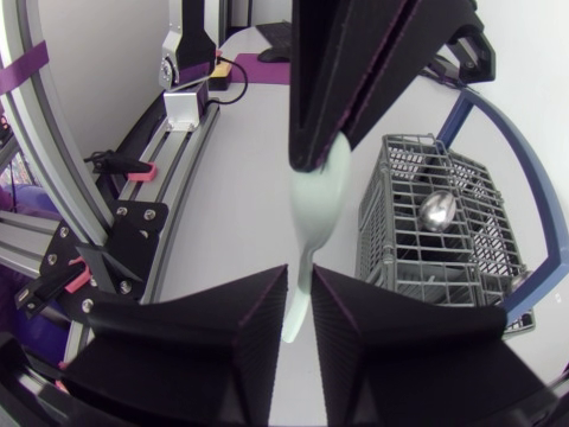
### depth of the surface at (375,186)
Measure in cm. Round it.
From the lens, the surface at (375,186) is about 28 centimetres away.

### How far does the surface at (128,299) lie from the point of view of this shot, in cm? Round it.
Seen from the camera, the surface at (128,299) lies at a depth of 22 centimetres.

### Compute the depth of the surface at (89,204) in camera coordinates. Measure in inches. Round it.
The surface at (89,204) has a depth from the camera of 7 inches.

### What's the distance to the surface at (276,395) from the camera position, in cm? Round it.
From the lens, the surface at (276,395) is about 21 centimetres away.

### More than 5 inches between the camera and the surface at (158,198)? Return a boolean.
true

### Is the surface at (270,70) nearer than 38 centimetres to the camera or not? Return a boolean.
false

